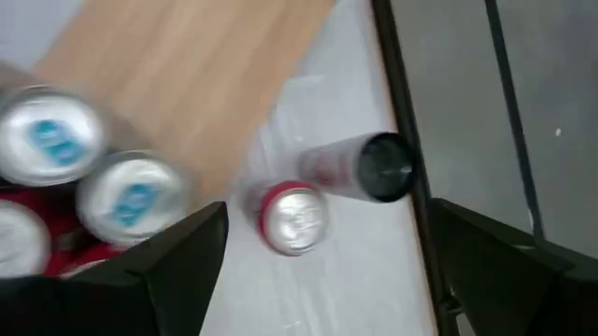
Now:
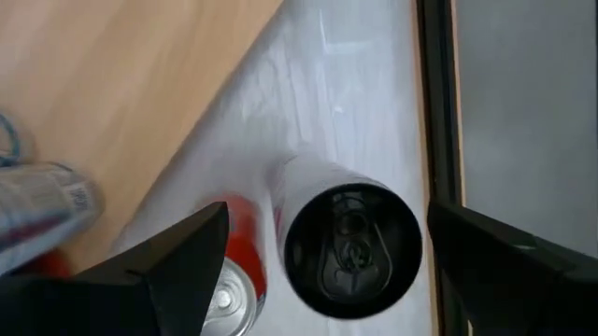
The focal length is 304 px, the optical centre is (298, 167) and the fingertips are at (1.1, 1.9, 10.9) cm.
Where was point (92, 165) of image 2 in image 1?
[192, 160]
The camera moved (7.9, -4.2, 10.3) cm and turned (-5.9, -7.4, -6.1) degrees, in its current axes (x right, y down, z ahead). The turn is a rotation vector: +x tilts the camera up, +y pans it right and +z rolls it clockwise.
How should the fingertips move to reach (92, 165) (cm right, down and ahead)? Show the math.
Match in image 1: (192, 160)
Lens distortion: small
Corrected for the turn = (192, 160) rotated by (5.9, 7.4, 6.1) degrees = (236, 120)
Parallax in x = 236 - 92 = 144 px
Pixels from centre = 236 - 298 = -62 px
Depth = (focal length * move right - pixels from centre * move ahead) / parallax = (304 * 7.9 - (-62) * 10.3) / 144 = (2401.6 - (-638.6)) / 144 = 3040.2 / 144 = 21.1 cm
Right of the camera = (x - centre x) * depth / focal length = (92 - 298) * 21.1 / 304 = -14.3 cm
Down from the camera = (y - centre y) * depth / focal length = (165 - 167) * 21.1 / 304 = -0.1 cm
Offset = (right, down, depth) - fingertips = (-14.3, -0.1, 21.1) - (1.1, 1.9, 10.9) = (-15.4, -2.0, 10.2) cm
Between the fingers? no
